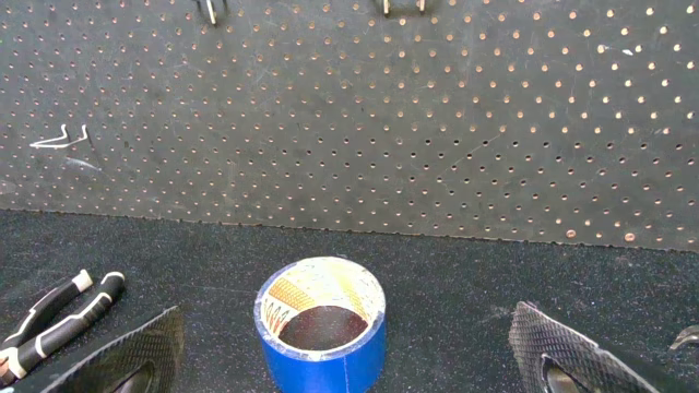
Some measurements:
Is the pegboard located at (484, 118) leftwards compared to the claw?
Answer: No.
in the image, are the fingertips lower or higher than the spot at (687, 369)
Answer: The fingertips are higher in the image.
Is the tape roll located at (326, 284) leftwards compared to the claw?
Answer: Yes.
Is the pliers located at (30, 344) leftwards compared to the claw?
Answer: Yes.
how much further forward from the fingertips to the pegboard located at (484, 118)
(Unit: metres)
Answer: The pegboard located at (484, 118): 0.237 metres.
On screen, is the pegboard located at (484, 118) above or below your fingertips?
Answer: In the photo, the pegboard located at (484, 118) is above the fingertips.
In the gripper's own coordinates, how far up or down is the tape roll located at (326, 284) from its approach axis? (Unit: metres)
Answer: You'd move 0.125 metres down.
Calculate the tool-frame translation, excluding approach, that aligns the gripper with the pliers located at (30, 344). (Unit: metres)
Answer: It's 0.244 metres left and 0.152 metres down in the gripper's frame.
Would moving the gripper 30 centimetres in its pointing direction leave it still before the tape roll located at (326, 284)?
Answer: No.
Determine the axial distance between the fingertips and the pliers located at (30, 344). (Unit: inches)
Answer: 4.3 inches more.
